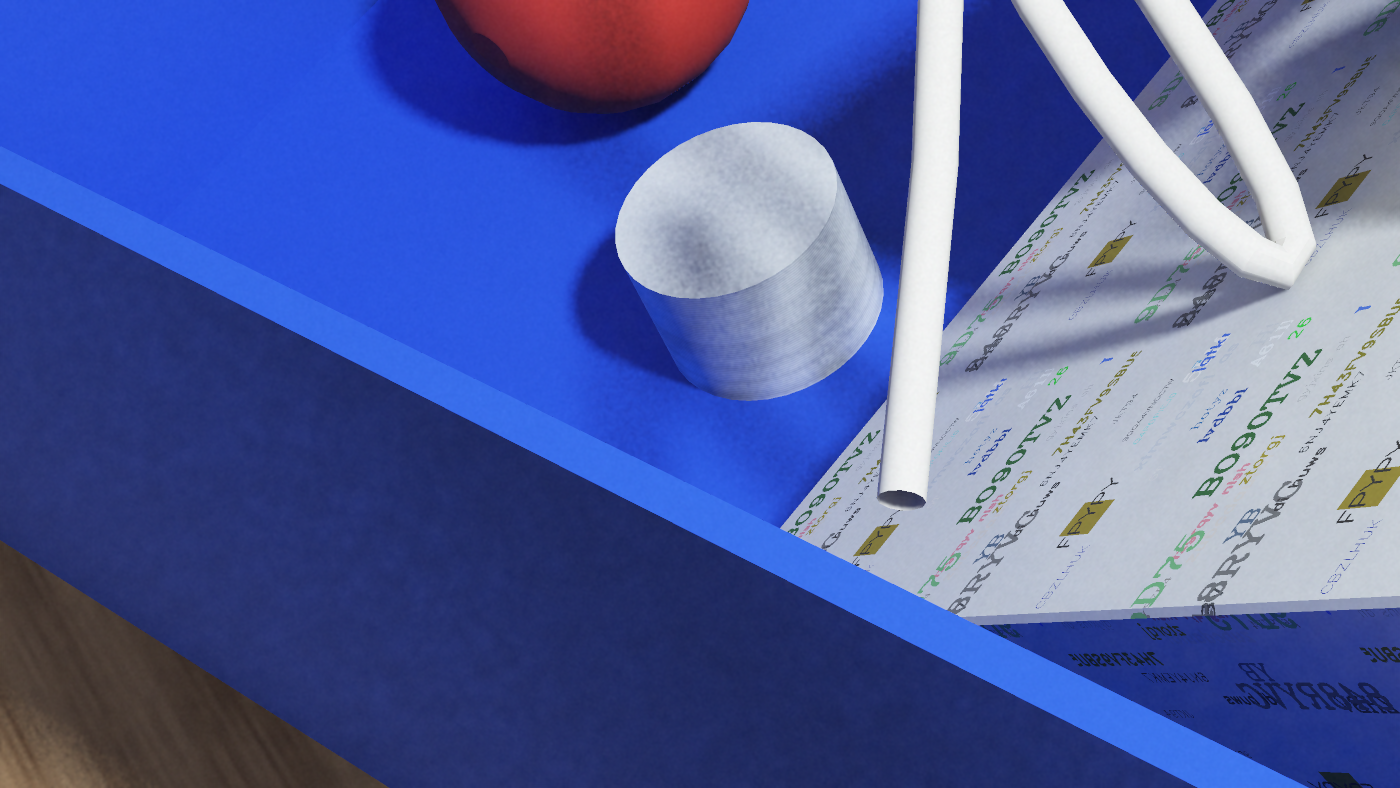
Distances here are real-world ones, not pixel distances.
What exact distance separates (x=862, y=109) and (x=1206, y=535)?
9.87 inches

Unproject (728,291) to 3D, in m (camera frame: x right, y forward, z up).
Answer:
(0.005, 0.502, 0.018)

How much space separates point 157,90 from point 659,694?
0.979 feet

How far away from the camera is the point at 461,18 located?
1.829 ft

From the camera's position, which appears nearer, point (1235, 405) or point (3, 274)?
point (1235, 405)

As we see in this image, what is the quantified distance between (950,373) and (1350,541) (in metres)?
0.149

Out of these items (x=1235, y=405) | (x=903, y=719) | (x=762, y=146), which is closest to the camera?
(x=903, y=719)

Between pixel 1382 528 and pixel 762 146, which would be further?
pixel 762 146

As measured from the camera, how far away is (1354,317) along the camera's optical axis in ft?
1.112

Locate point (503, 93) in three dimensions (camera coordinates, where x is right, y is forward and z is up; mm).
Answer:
(-41, 602, 62)

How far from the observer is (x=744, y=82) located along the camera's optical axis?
0.579 m

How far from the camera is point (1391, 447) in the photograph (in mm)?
305

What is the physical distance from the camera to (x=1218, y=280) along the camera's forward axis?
15.08 inches

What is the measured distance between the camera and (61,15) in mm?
576

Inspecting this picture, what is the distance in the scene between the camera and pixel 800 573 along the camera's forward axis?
0.912 ft

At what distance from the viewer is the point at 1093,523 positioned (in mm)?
352

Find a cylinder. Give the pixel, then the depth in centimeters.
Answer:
[750, 260], 50.5 centimeters
